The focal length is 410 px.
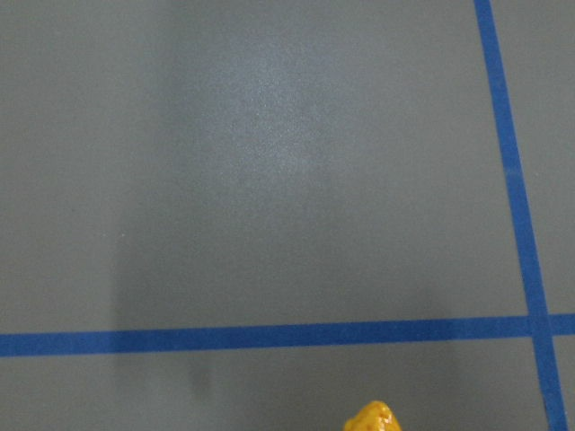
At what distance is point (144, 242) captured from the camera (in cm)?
20.3

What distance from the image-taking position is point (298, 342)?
194 mm

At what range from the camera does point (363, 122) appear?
0.735 feet

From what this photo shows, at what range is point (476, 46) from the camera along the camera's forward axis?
9.43 inches

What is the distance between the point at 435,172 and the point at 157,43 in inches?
6.59

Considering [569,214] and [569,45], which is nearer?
[569,214]

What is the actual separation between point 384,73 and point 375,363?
0.506 ft

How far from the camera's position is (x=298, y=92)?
0.227 m

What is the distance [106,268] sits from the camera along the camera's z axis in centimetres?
19.9

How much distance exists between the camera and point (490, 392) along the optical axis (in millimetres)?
193

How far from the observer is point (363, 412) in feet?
0.539

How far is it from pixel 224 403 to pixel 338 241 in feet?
0.303

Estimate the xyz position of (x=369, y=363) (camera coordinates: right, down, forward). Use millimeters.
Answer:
(38, 70, 194)

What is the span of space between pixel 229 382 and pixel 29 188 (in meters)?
0.137

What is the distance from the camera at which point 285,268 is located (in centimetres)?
20.3

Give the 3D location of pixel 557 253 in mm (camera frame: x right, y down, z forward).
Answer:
(138, 20, 211)

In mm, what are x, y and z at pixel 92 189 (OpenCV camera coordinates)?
(-98, -12, 208)

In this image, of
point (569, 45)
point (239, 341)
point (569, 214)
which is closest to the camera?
point (239, 341)

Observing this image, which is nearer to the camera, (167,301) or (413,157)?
(167,301)

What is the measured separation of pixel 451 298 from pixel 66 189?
0.652ft

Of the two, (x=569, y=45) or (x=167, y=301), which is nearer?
(x=167, y=301)

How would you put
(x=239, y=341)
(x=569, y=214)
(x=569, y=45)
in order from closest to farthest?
(x=239, y=341) → (x=569, y=214) → (x=569, y=45)

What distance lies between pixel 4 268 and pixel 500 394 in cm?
24.2
